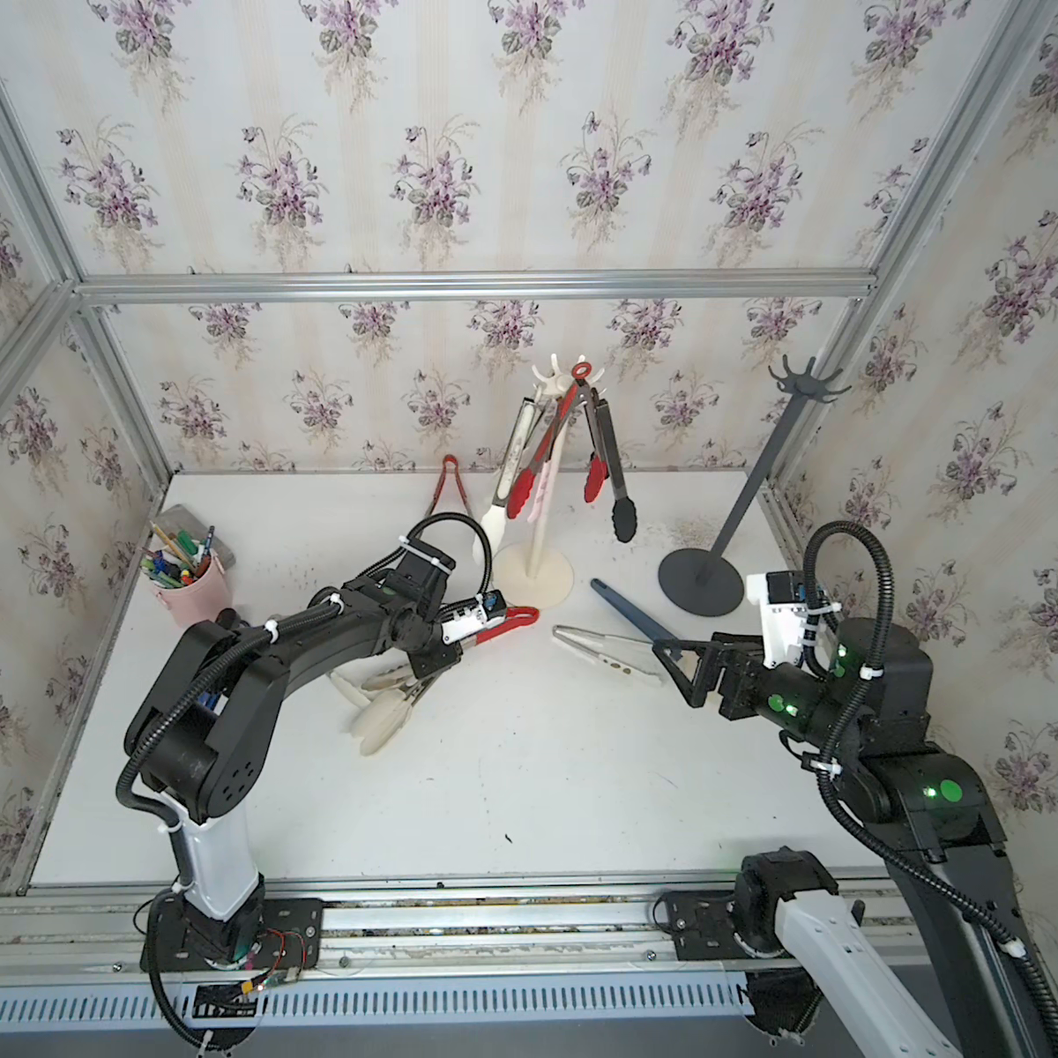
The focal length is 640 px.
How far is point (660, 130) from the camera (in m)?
0.850
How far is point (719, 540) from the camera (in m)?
0.998
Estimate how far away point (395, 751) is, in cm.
89.4
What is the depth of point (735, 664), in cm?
60.1
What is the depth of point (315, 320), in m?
1.040
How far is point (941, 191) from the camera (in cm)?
85.6
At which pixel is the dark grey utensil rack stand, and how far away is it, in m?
(686, 577), 1.104 m
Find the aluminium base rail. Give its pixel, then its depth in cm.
(584, 951), 73.9 cm
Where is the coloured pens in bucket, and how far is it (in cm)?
(178, 559), 97.8 cm
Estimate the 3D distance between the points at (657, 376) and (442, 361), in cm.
37.9
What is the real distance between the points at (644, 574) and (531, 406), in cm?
45.9
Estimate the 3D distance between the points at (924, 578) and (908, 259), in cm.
45.9
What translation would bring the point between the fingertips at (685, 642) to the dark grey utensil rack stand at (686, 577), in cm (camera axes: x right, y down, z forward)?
14.6, -4.4, 40.2
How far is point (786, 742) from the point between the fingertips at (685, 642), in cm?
13.9
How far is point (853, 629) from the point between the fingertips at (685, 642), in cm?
19.2
